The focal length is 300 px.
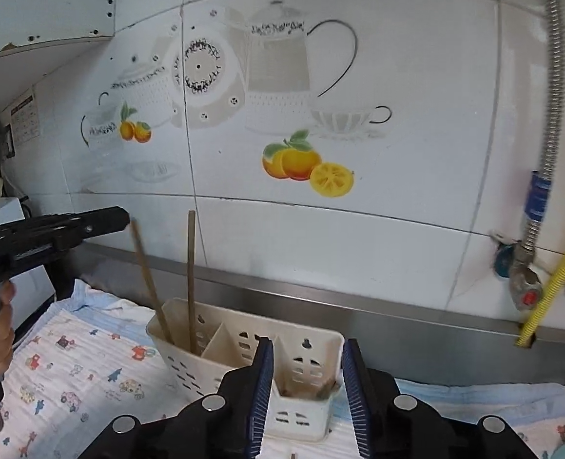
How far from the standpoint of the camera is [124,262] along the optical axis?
46.1 cm

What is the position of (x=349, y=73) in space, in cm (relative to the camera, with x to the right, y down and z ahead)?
(6.0, -15.0, 25.3)

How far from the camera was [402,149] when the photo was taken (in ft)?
0.876

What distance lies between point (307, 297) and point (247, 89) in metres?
0.250

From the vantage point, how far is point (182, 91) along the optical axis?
31.8cm

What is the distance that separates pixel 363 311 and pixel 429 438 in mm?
288

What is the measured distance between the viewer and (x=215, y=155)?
0.343 meters

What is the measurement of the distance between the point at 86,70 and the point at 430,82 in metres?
0.469

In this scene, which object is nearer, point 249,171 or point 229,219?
point 249,171

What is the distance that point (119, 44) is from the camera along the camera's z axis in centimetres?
31.2

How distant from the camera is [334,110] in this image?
0.275 m

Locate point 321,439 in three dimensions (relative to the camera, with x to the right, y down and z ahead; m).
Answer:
(0.042, 0.239, 0.282)

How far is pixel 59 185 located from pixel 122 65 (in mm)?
311

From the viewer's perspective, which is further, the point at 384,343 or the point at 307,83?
the point at 384,343

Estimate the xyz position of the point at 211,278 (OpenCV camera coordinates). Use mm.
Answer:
(-98, 66, 402)

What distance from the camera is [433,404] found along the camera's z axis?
0.309 metres

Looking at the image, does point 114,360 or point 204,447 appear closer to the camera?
point 204,447

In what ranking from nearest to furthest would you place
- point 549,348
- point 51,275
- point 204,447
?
point 204,447, point 549,348, point 51,275

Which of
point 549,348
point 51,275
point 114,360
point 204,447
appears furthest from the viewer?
point 51,275

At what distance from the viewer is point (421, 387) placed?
0.337 metres

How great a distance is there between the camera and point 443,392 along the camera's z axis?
32.3 cm

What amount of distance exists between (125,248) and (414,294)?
1.530 ft

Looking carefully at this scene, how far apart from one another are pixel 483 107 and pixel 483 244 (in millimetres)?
146
